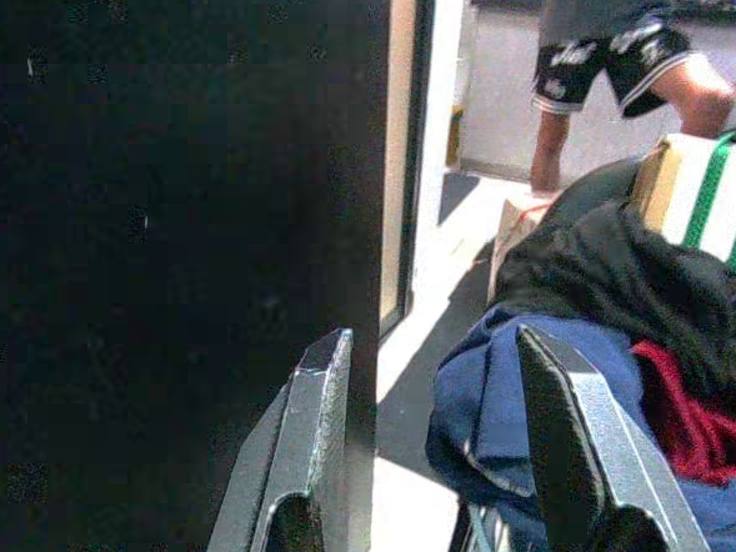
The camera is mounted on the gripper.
> Am I right that pixel x=555, y=461 is closer to the camera than pixel x=45, y=201, or not? Reply YES or NO.
YES
> what is distance of pixel x=135, y=135 to the camera
roughly 23.3 centimeters
> What is the depth value of pixel x=395, y=304?
roughly 127.7 centimeters
> Say which is nearer to the lens: pixel x=155, y=83 or pixel x=35, y=75.
pixel x=35, y=75
> How far is pixel x=656, y=25 from me, looking through this camera?
roughly 117.7 centimeters
